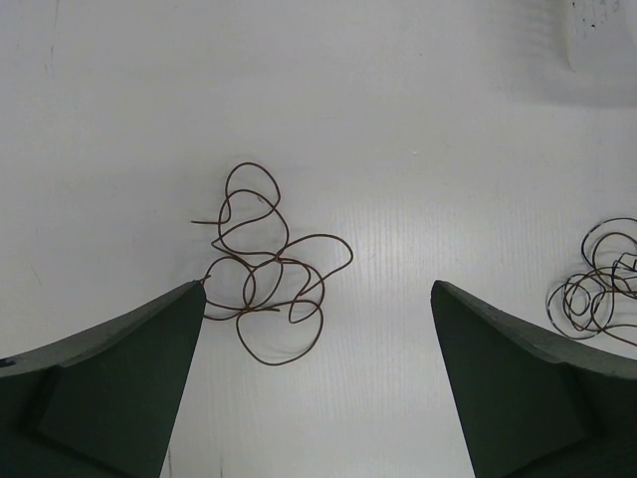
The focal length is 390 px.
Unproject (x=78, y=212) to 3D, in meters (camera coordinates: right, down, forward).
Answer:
(-0.190, -0.026, 0.303)

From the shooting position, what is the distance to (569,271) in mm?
342

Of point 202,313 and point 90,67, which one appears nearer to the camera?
point 202,313

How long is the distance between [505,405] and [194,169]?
280 mm

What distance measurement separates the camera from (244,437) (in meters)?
0.322

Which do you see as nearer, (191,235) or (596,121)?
(191,235)

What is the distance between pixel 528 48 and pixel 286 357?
33.3 cm

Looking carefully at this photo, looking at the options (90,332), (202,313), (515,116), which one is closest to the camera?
(90,332)

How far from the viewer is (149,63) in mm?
305

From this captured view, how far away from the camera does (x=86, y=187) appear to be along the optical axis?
0.995 feet

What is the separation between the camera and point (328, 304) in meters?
0.324

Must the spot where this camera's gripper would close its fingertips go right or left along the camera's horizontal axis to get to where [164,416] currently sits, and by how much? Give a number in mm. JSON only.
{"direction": "left", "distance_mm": 44}

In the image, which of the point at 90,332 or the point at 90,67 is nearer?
the point at 90,332

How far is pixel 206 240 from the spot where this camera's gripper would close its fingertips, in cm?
18.8

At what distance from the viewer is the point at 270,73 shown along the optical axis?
313 mm

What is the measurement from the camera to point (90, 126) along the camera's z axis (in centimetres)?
30.2

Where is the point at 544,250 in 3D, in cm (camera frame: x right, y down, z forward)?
(19.6, 0.5, 34.0)

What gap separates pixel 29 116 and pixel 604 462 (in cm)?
38.3

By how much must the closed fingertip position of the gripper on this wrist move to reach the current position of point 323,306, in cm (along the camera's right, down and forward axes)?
(0.4, 3.3, 17.4)

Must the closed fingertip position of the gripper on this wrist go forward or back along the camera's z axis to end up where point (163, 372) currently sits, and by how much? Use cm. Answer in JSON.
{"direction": "back", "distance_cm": 3.7}

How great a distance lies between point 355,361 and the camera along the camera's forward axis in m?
0.328

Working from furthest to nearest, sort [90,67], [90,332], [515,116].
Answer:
1. [515,116]
2. [90,67]
3. [90,332]

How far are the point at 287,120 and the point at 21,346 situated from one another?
0.901 ft

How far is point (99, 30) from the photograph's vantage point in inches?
11.82

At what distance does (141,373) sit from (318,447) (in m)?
0.271

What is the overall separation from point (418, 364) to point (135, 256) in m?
0.250

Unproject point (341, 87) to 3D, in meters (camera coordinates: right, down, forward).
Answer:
(0.017, -0.129, 0.319)
